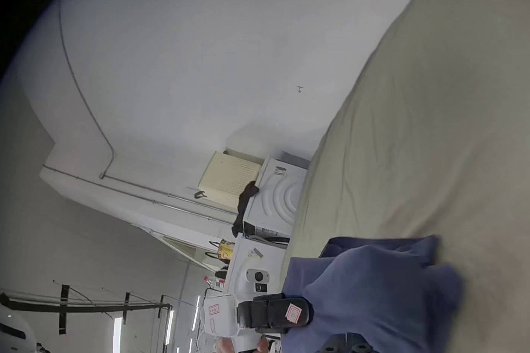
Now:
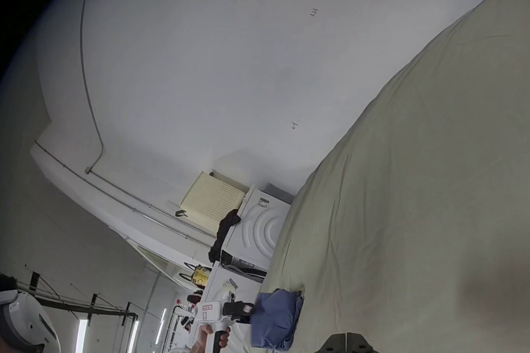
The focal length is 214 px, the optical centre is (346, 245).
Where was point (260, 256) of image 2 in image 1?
[282, 222]
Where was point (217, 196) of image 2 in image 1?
[233, 172]
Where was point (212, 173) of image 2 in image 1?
[225, 151]
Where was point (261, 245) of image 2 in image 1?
[283, 211]
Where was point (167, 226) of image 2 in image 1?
[189, 211]
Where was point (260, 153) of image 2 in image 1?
[270, 122]
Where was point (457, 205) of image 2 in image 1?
[461, 91]
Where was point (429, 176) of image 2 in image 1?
[431, 81]
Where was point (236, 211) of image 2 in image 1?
[254, 183]
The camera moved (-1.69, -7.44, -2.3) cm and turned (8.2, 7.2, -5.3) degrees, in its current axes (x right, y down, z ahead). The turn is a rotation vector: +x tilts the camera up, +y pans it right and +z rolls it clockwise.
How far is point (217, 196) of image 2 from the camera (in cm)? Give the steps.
Same point in image 1: (233, 172)
Lens distortion: too large to triangulate
Depth ≈ 151.8 cm
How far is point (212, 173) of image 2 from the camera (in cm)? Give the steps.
Same point in image 1: (225, 151)
Lens distortion: too large to triangulate
Depth ≈ 162.4 cm
